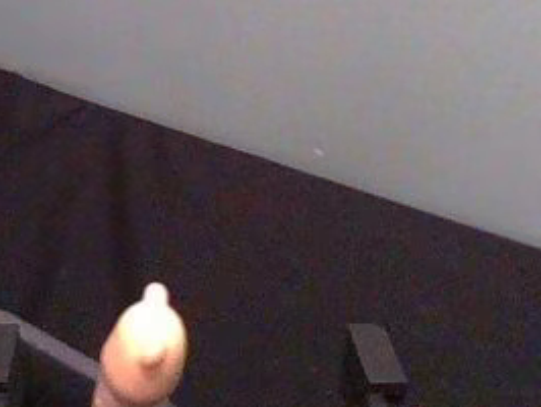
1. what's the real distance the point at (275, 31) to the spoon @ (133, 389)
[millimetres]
Approx. 329 millimeters.
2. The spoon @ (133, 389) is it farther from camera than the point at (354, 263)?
No.
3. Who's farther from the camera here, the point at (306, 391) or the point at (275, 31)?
The point at (275, 31).
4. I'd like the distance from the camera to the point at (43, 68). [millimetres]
Approx. 574 millimeters.
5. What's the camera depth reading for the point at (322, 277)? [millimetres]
Approx. 420 millimeters.
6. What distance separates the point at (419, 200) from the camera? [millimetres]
Approx. 478 millimeters.
